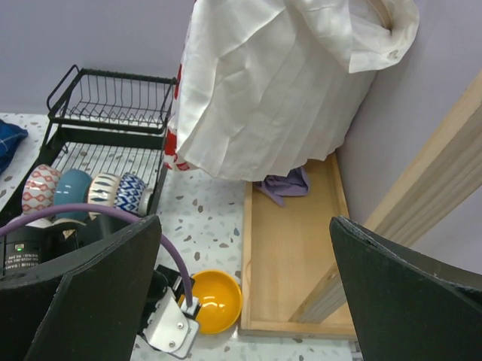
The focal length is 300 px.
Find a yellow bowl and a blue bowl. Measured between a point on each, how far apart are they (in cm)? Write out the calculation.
Yellow bowl: pixel (216, 289), depth: about 56.0 cm
Blue bowl: pixel (74, 183), depth: about 57.8 cm
Gap across the image: about 34.7 cm
Depth gap = 57.8 - 56.0 = 1.8 cm
Total distance = sqrt(gap across the image^2 + depth gap^2) = sqrt(34.7^2 + 1.8^2) = 34.7 cm
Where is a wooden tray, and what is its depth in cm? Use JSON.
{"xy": [288, 255], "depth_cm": 64.5}
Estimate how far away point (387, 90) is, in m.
0.55
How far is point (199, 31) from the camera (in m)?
0.32
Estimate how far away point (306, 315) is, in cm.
47.8
